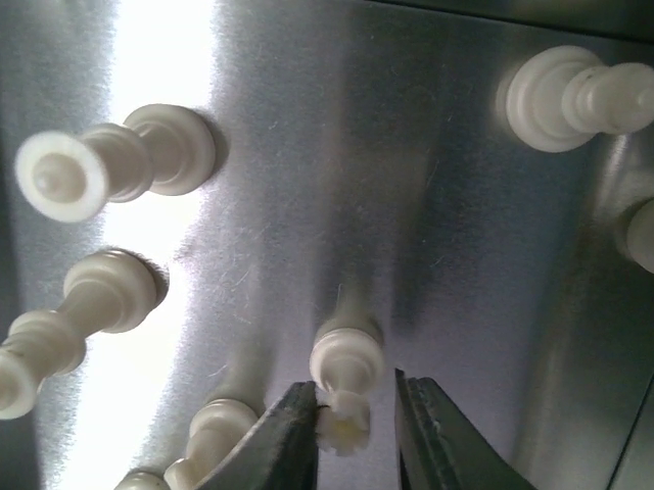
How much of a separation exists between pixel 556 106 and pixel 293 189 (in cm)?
5.5

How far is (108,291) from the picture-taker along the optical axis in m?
0.097

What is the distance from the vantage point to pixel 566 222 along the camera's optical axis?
3.71 inches

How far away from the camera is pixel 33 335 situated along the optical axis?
3.09 inches

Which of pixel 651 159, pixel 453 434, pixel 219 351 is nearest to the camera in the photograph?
pixel 453 434

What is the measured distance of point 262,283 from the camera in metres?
0.105

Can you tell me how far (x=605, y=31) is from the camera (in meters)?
0.082

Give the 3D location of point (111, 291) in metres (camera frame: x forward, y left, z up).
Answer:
(0.097, 0.046, -0.010)

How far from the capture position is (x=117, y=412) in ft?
0.392

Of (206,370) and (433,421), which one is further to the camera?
(206,370)

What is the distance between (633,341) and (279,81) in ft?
0.336

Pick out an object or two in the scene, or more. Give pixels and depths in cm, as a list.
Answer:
- tray (454, 204): 9.5 cm

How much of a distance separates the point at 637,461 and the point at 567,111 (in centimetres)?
10.4

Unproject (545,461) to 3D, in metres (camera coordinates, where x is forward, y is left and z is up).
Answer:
(0.114, -0.059, -0.059)

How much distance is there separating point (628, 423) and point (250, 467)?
0.104m

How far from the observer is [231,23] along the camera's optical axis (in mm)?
89

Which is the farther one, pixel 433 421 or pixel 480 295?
pixel 480 295

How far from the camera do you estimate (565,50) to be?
0.265 feet
